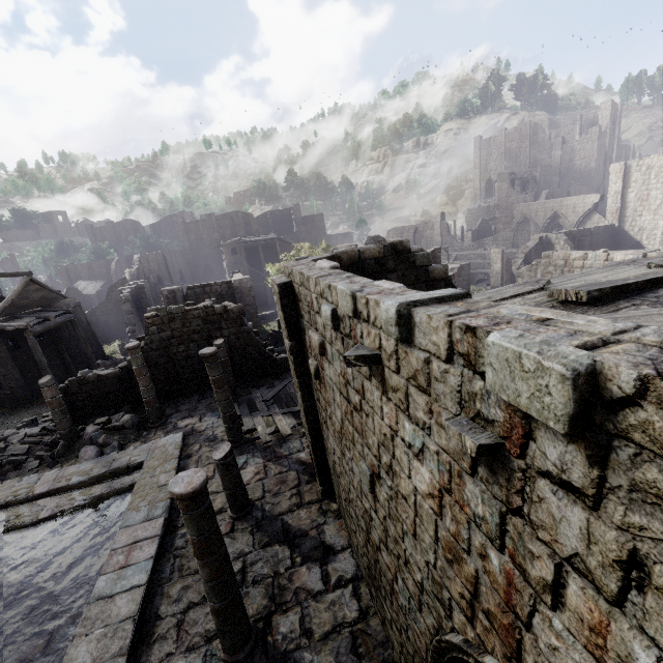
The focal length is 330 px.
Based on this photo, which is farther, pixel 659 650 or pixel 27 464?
pixel 27 464

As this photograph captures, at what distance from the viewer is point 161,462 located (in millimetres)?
11922

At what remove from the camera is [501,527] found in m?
2.22

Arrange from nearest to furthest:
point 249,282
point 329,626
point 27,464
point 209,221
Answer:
point 329,626 → point 27,464 → point 249,282 → point 209,221

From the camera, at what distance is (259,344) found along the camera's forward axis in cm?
1848

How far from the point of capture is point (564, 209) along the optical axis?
132ft

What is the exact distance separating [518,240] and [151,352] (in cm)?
4807

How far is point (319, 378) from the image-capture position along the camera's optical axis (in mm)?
7414

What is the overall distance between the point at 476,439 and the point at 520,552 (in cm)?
75

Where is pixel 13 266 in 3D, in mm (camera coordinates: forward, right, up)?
(65000, -62258, 12695)

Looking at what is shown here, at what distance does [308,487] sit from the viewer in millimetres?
10375

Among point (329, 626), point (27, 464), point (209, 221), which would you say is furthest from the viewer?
point (209, 221)

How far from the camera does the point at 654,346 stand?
4.89 ft

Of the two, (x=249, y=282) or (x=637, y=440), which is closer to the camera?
(x=637, y=440)

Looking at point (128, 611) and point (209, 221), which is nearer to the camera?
point (128, 611)

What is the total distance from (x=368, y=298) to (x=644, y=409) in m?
2.76

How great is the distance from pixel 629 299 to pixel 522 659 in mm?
4158

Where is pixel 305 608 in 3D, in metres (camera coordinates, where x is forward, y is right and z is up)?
(7.12, -0.57, -5.95)

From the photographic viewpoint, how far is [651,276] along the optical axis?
4656 mm

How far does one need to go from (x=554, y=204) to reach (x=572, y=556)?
50.2 meters

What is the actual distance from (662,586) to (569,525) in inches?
15.3

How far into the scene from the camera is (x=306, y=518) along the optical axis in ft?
30.5

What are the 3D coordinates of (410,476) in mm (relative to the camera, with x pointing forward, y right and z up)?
(3625, 867, -1580)
